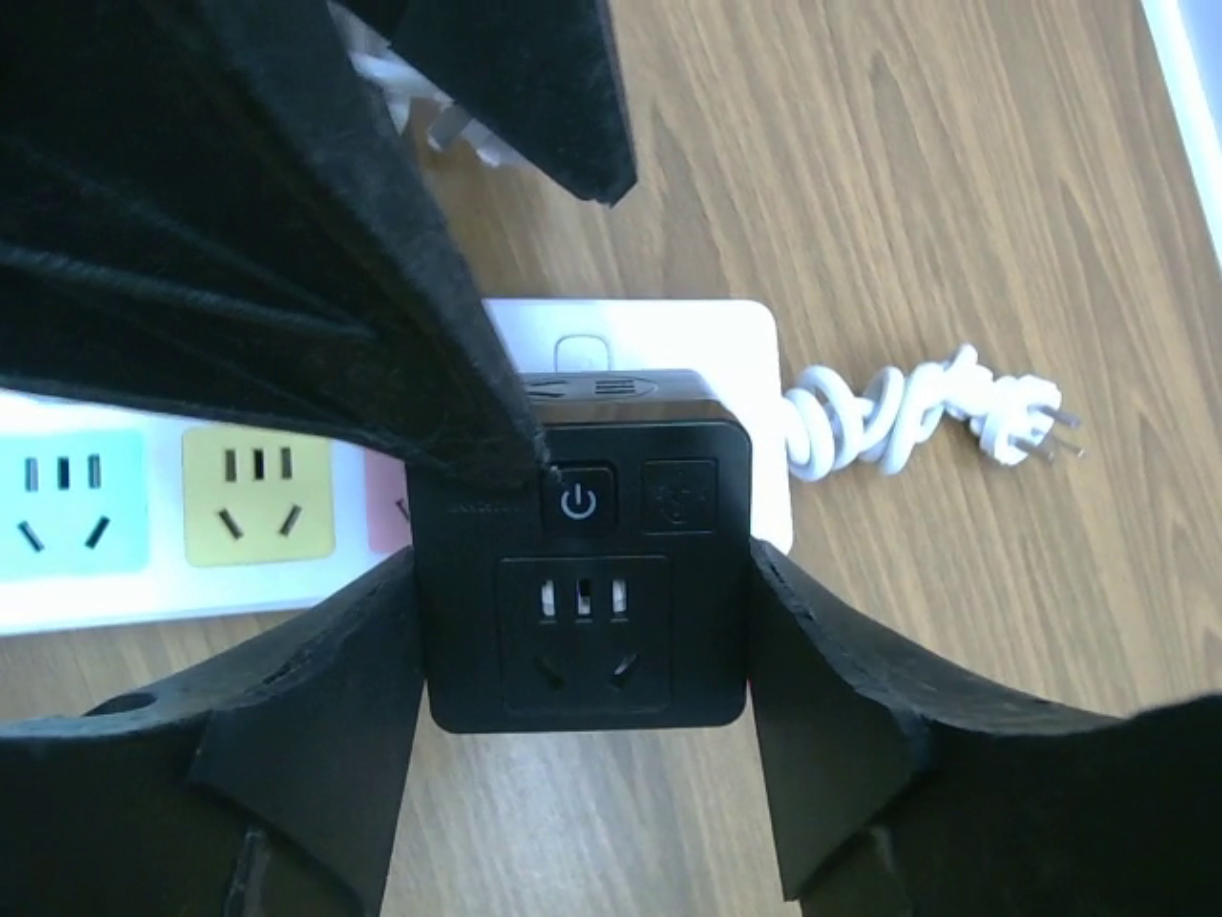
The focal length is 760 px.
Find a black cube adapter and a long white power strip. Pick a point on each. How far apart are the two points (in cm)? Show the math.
Black cube adapter: pixel (583, 593), depth: about 13.1 cm
Long white power strip: pixel (125, 530), depth: about 17.5 cm
Offset in the image plane: about 10.9 cm
Depth offset = 17.5 - 13.1 = 4.4 cm
Straight-line distance = sqrt(offset in the image plane^2 + depth offset^2) = sqrt(10.9^2 + 4.4^2) = 11.8 cm
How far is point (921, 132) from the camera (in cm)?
28.2
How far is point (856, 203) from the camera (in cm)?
27.1
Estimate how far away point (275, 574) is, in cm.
18.4
